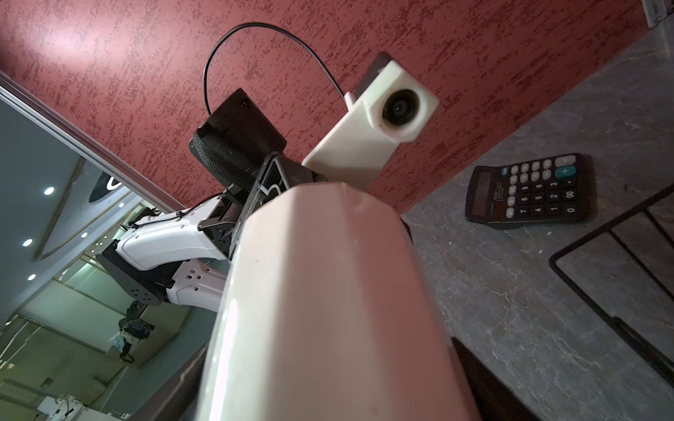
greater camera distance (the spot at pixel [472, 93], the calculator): The spot at pixel [472, 93]
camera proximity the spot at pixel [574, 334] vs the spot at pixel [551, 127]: The spot at pixel [574, 334]
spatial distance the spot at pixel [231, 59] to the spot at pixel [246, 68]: 33 mm
